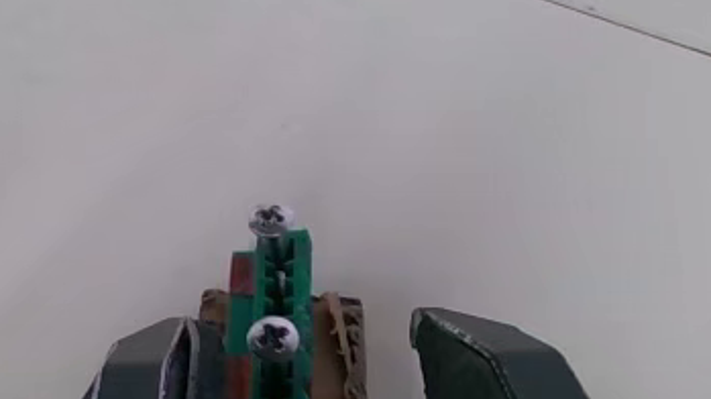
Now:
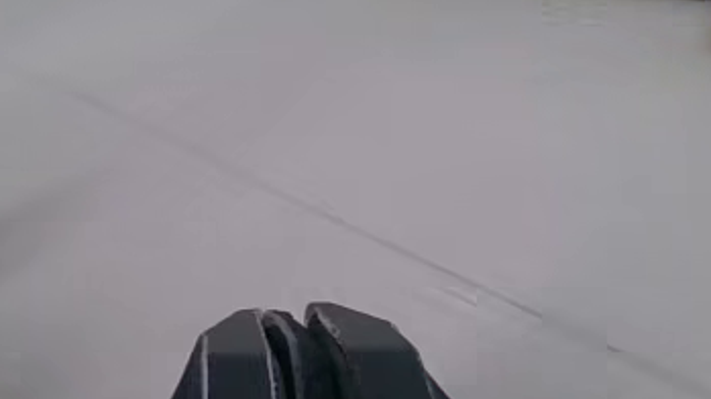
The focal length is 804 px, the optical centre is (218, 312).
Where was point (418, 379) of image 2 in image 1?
on the gripper
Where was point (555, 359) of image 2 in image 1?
out of view
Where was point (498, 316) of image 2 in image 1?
out of view
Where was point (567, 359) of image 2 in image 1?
out of view
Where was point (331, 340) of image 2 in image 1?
on the gripper
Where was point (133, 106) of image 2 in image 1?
out of view
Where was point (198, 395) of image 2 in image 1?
on the gripper
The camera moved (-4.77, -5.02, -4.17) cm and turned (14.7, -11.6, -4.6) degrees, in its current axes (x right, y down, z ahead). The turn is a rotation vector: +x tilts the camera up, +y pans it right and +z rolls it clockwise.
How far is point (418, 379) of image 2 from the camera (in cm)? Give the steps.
In image 1: it moves with the camera, so can't triangulate
Depth by eye ≈ 7.3 cm
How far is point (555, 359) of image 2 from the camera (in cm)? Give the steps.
In image 1: out of view, so can't triangulate
Depth by eye ≈ 24.2 cm
